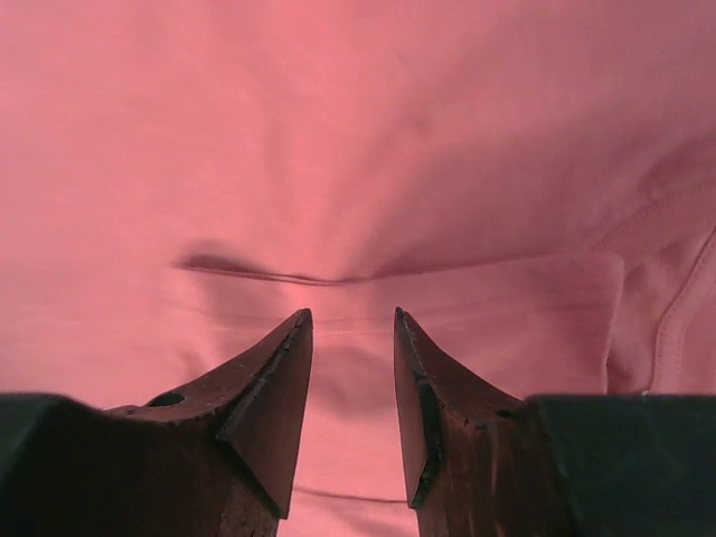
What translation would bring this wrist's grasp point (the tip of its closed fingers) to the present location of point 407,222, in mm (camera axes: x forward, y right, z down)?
(21, 21, -35)

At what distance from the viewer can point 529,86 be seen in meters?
0.149

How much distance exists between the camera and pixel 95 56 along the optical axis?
6.54 inches

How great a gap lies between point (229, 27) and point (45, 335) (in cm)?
17.1

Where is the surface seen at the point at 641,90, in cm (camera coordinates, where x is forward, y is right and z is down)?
(14.4, 9.1, -5.8)

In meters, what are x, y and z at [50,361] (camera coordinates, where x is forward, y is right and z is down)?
(0.218, -0.159, 0.048)

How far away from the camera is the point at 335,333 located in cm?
19.1

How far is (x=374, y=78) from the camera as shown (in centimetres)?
15.5

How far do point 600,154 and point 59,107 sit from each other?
0.681 feet

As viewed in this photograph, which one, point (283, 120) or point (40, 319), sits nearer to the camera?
point (283, 120)

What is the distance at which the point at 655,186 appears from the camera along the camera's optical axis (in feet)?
0.497

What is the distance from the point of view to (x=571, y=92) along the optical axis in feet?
0.484

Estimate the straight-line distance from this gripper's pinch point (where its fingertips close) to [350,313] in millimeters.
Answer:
38

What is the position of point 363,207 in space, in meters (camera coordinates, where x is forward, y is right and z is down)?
(0.170, -0.002, -0.023)

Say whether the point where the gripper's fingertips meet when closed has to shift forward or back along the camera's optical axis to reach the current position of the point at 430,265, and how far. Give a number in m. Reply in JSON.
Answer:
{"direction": "forward", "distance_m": 0.026}

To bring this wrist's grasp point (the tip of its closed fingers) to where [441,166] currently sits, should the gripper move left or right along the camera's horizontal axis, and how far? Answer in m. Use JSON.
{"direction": "right", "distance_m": 0.033}

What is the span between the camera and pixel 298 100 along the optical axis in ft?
0.529

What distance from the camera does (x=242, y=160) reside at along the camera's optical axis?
171 millimetres

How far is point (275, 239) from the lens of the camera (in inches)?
7.10

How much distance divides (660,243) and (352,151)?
4.60 inches

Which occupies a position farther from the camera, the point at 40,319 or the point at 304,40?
the point at 40,319

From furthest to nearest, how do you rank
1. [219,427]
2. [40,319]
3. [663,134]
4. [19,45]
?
[40,319], [19,45], [663,134], [219,427]

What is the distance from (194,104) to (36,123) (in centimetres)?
7.1

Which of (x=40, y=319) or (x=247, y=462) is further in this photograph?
(x=40, y=319)

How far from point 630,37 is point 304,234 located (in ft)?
0.430

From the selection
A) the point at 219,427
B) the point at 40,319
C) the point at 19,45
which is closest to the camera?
the point at 219,427

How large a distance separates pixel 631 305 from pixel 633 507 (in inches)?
6.46
